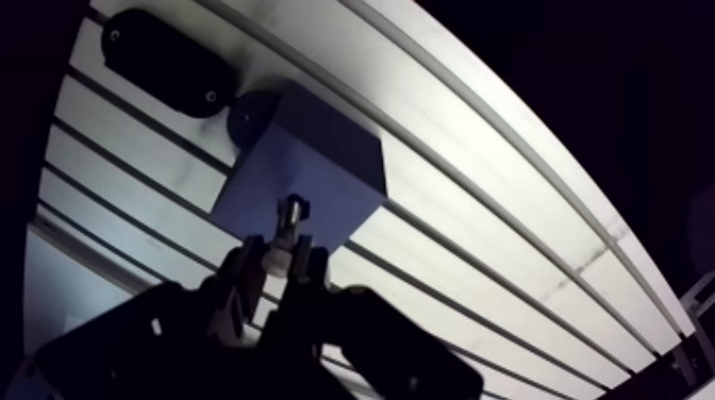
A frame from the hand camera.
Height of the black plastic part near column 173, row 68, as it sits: 16 mm
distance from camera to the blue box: 203 mm
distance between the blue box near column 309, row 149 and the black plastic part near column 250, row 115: 76 mm
